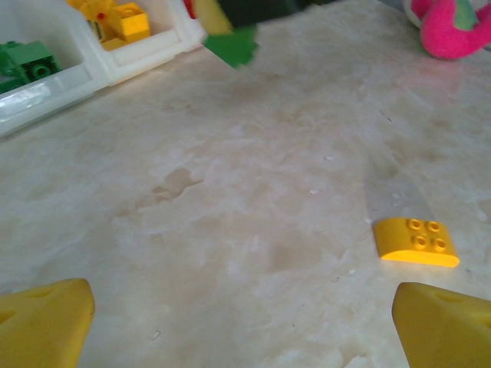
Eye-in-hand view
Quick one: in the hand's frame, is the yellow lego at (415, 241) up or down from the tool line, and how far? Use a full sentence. The up/down offset of the yellow lego at (415, 241) from the tool axis, in the gripper's own frame, is 7.0 centimetres down.
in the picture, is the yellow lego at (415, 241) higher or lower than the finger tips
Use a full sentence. The yellow lego at (415, 241) is higher in the picture.
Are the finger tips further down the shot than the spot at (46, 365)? No.
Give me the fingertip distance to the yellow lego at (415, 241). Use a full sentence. The Euclidean distance from the gripper fingertips to the yellow lego at (415, 241) is 19.7 centimetres.
